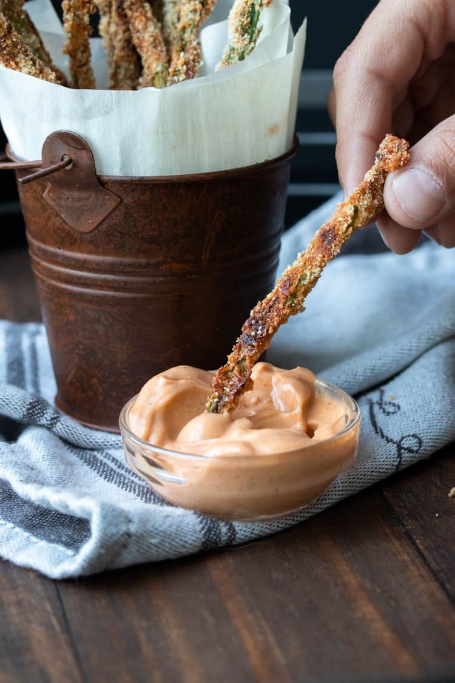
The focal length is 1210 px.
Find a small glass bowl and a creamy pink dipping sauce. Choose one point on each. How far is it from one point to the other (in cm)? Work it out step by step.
Small glass bowl: at (247, 472), depth ~ 33.7 cm
Creamy pink dipping sauce: at (242, 441), depth ~ 34.2 cm
Gap across the image ~ 0.8 cm
Depth gap = 34.2 - 33.7 = 0.5 cm
Distance = sqrt(gap across the image**2 + depth gap**2) = sqrt(0.8**2 + 0.5**2) = 0.9 cm
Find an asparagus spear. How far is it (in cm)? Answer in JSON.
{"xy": [302, 277], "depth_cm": 36.4}
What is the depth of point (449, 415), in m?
0.399
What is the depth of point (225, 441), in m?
0.344
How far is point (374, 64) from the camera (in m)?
0.416
